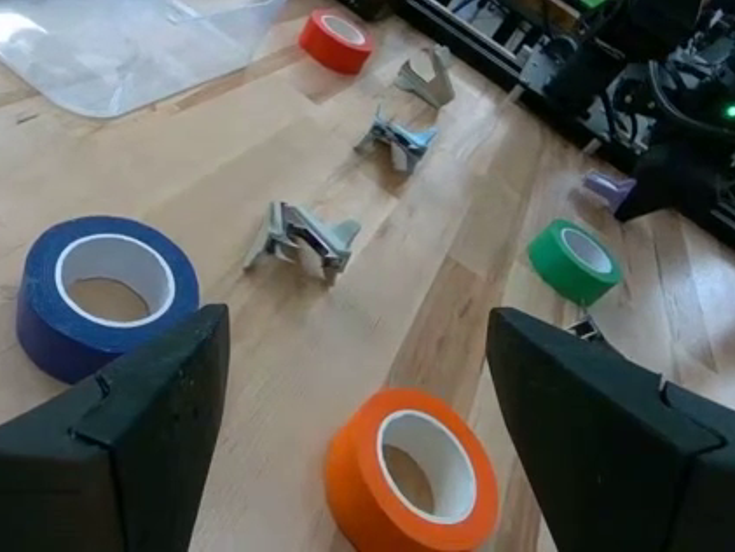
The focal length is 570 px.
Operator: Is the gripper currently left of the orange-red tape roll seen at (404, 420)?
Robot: Yep
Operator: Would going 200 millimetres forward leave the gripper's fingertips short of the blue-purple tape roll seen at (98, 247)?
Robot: Nope
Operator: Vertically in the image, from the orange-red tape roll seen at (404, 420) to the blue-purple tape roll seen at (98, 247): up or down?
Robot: up
